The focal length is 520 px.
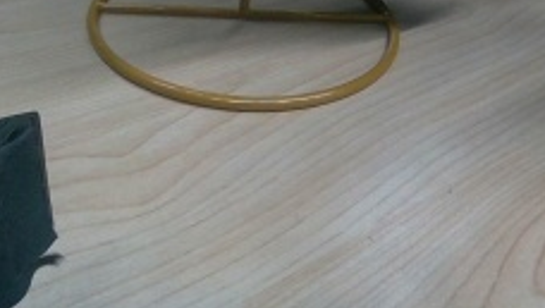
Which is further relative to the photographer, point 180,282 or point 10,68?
point 10,68

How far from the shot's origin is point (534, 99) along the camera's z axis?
240 millimetres

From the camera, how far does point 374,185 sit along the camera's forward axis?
0.189 metres

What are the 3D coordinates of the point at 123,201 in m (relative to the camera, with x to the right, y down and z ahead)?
(-0.050, 0.016, 0.172)

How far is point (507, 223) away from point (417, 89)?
0.256 ft

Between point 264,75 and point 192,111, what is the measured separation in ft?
0.135

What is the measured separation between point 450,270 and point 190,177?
0.090 m

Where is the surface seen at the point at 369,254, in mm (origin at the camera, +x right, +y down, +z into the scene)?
(30, 31, 166)

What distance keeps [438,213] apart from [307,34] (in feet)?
0.401

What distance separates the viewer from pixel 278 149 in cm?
19.8

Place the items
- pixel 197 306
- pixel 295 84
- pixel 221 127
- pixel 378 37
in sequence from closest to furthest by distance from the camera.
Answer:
pixel 197 306
pixel 221 127
pixel 295 84
pixel 378 37

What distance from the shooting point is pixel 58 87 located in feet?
0.703

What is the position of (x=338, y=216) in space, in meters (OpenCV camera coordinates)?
(0.022, 0.021, 0.177)

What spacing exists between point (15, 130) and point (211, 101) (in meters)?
0.133

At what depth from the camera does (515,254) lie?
0.172m

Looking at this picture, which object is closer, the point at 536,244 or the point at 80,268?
the point at 80,268

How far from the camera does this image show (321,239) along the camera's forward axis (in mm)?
169

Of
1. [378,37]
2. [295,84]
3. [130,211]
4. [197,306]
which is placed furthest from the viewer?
[378,37]

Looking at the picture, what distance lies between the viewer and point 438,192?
189 mm

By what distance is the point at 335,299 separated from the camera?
0.503 ft

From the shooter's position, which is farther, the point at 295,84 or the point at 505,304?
the point at 295,84

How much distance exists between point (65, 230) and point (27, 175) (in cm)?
8.6

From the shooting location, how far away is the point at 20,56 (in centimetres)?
22.8
